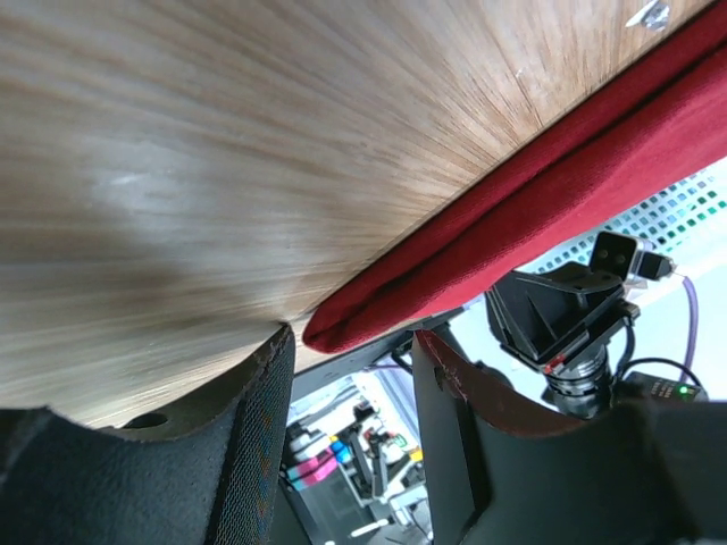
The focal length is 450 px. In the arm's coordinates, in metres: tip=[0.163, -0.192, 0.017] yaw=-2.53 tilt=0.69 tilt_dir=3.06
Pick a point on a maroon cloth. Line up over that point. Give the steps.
Maroon cloth: pixel (652, 127)
Where the gripper would land: (335, 300)
Offset right in the image ≈ 0.079 m
Offset up in the image ≈ 0.059 m
Image right, in the arm's axes = (cos(yaw), sin(yaw)) = (cos(-2.53), sin(-2.53)) = (-0.819, -0.574)
Image up, in the arm's axes = (-sin(yaw), cos(yaw)) = (0.574, -0.819)
Move = offset right × image right + offset up × image up = 0.079 × (-0.819, -0.574) + 0.059 × (0.574, -0.819) = (-0.031, -0.094) m
Target = tip + move = (0.163, -0.192) + (-0.031, -0.094) = (0.132, -0.286) m
Length of the move = √((-0.031)² + (-0.094)²) = 0.099 m
Already lined up (within 0.02 m)? 0.099 ≥ 0.02, so no
